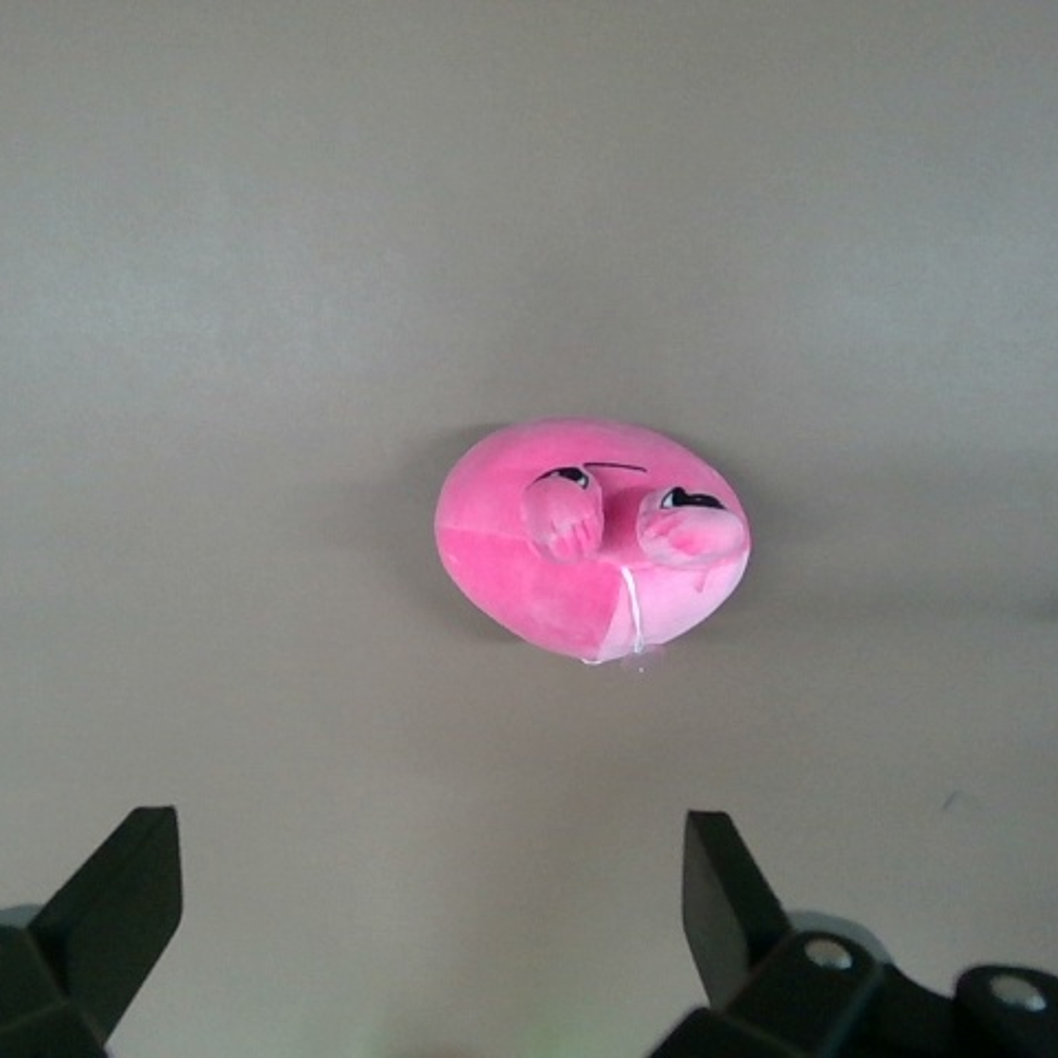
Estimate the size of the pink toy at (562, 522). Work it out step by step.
Physical span: about 17.6 cm
Edges: (454, 468), (722, 602)
Span in the image = sqrt((722 - 454)^2 + (602 - 468)^2) = 300 px
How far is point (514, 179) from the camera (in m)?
0.567
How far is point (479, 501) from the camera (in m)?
0.494
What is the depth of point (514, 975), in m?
0.677
